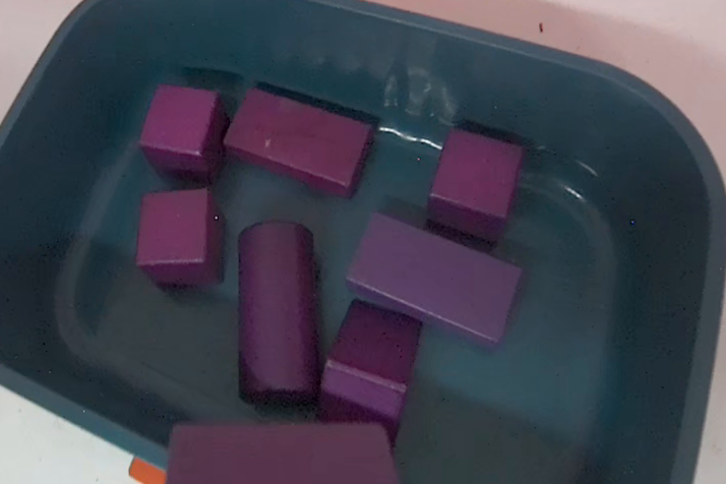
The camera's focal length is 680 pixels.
breadth of the long bar: 3.1 cm.
closer to viewer the cube vs the storage bin: The storage bin.
physical length of the long bar: 6.0 cm.
the long bar range from camera: 26.3 cm.
